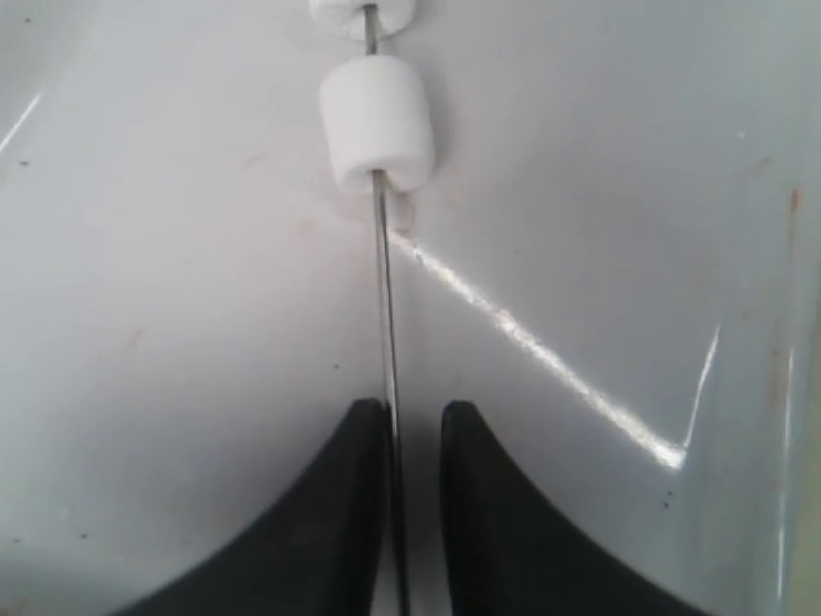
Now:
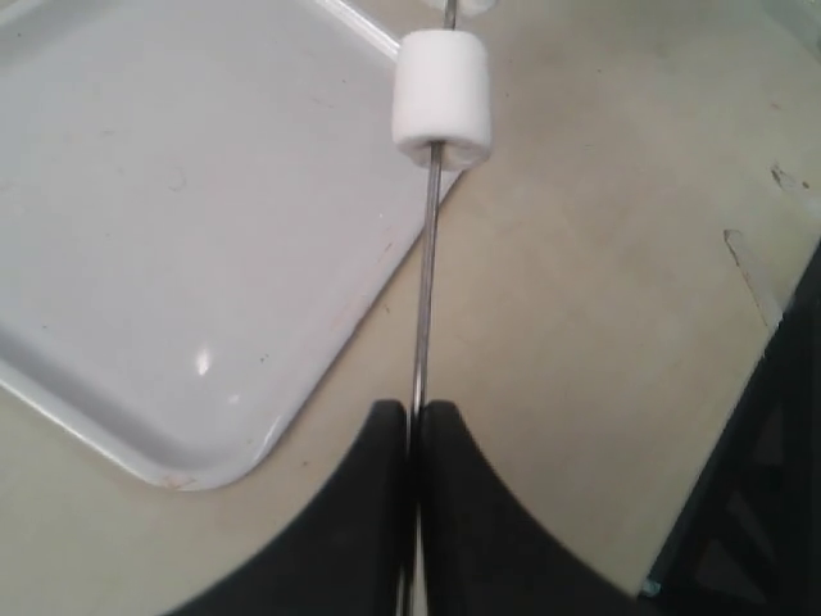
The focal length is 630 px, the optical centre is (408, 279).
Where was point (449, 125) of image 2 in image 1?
moved
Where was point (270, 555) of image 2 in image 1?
on the gripper
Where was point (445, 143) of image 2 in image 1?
moved
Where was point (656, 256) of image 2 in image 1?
out of view
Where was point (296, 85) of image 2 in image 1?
out of view
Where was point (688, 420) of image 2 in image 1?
out of view
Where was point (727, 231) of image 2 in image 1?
out of view
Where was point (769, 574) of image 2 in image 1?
out of view
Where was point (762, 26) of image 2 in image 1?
out of view
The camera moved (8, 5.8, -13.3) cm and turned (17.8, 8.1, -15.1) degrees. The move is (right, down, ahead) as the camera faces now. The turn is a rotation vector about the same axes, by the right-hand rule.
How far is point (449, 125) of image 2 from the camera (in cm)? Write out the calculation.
In image 1: it moved, so can't triangulate
Depth by eye ≈ 11.4 cm
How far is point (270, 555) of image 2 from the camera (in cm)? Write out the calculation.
In image 1: it moves with the camera, so can't triangulate
Depth by eye ≈ 7.0 cm
